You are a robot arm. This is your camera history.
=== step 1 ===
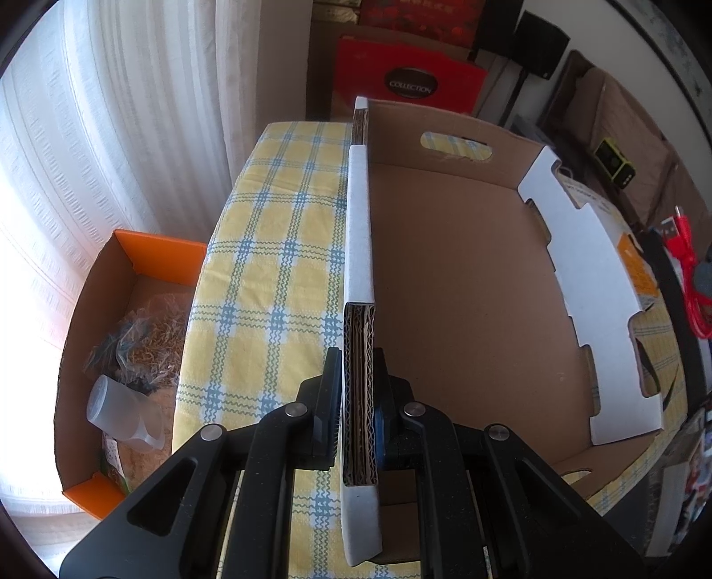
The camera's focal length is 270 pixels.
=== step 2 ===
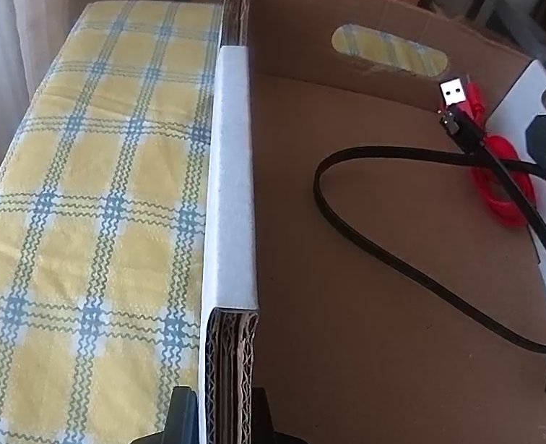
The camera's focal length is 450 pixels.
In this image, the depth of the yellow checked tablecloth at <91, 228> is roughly 6.3 inches.
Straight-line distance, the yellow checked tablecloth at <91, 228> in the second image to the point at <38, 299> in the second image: 1.3 inches.
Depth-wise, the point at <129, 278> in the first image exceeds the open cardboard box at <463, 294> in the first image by 3.6 inches.
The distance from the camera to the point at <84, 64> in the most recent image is 8.6 inches.
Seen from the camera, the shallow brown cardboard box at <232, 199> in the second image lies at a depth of 4.0 inches.
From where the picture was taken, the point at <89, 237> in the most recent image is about 6.3 inches away.
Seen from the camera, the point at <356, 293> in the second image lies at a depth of 6.6 inches.
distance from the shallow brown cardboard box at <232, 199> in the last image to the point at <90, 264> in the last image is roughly 3.1 inches
